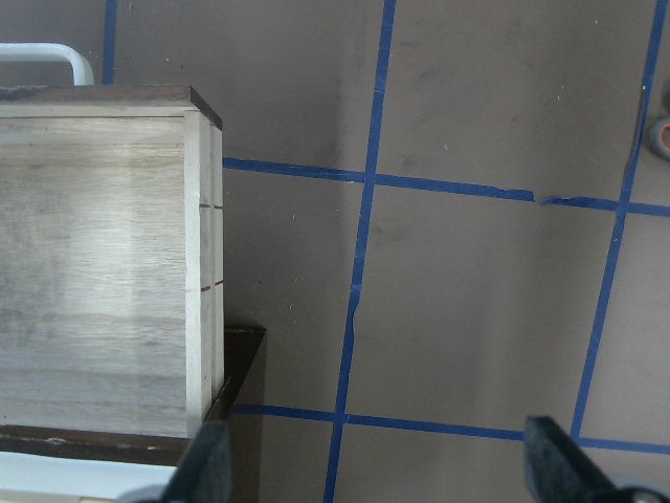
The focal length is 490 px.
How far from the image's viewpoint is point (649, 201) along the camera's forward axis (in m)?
0.452

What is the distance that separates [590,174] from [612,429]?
10.16 inches

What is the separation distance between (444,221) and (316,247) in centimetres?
12.2

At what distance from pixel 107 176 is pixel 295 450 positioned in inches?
12.61

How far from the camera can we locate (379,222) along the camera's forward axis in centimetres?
45.6

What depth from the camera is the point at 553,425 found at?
13.6 cm

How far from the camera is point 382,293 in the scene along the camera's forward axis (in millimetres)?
467

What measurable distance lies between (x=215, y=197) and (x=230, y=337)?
0.167m

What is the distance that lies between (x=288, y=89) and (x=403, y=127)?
10.9 centimetres

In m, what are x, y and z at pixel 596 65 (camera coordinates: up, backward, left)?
(0.168, -0.432, -0.232)

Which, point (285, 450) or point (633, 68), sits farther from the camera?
point (285, 450)

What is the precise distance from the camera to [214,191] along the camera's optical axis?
32.8 centimetres

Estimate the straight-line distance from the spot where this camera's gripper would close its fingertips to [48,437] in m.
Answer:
0.207

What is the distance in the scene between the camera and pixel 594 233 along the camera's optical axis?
457 mm

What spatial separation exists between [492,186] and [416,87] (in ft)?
0.374

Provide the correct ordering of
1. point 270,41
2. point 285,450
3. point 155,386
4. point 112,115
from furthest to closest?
point 285,450
point 270,41
point 155,386
point 112,115

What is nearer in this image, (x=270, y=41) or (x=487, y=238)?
(x=270, y=41)

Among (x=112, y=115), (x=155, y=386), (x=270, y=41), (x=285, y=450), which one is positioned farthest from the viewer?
(x=285, y=450)

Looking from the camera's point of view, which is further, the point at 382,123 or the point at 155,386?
the point at 382,123

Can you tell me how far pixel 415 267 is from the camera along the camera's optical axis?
1.519ft

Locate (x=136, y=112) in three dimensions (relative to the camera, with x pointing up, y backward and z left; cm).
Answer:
(8.5, -29.3, 12.0)

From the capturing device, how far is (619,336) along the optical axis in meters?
0.474

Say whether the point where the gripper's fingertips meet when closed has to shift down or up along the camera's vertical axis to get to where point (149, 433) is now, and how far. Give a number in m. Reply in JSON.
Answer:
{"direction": "down", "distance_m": 0.072}

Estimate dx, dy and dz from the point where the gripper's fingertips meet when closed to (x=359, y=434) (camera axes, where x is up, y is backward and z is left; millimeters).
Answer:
(-125, -331, -11)

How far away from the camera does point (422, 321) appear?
0.472 m

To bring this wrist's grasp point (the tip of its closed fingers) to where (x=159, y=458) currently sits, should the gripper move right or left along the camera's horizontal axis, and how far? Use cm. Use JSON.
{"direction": "left", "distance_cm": 10.9}

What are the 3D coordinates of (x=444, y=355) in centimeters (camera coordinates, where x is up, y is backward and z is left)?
(-10.0, -47.8, -10.6)
